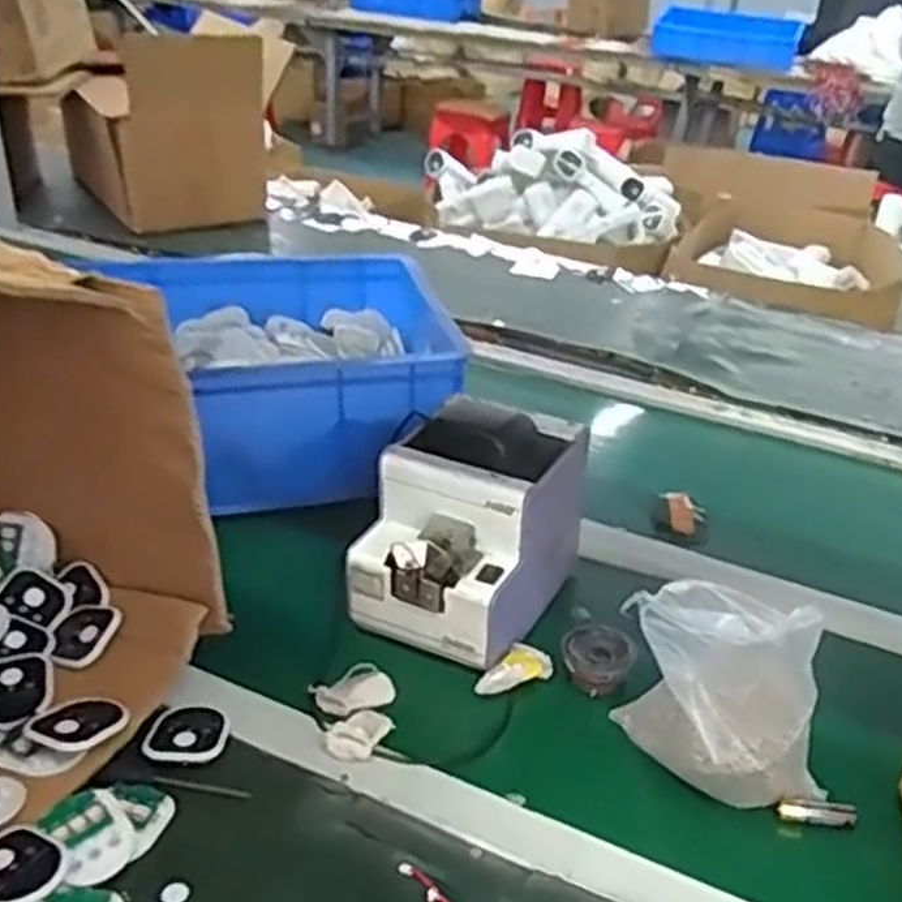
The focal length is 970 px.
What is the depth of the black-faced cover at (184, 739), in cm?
65.0
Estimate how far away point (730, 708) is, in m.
0.579
